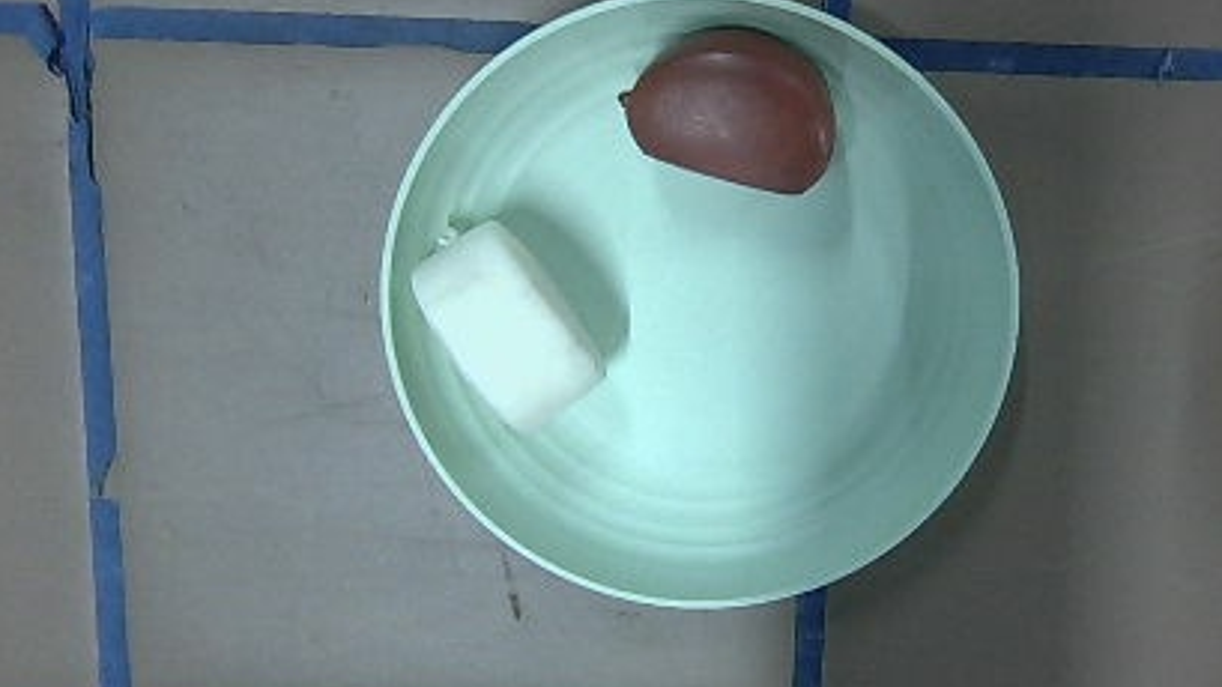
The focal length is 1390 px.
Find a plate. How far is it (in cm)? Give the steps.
Location: (811, 347)
Endpoints: (383, 297), (1017, 297)
Apparent size = 1017 - 383 = 634 px
Physical size: about 19.8 cm
Depth = focal length * physical size / apparent size = 1390 * 19.8 / 634 = 43.4 cm
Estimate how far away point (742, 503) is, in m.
0.47
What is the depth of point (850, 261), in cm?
45.5
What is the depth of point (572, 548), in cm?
45.6
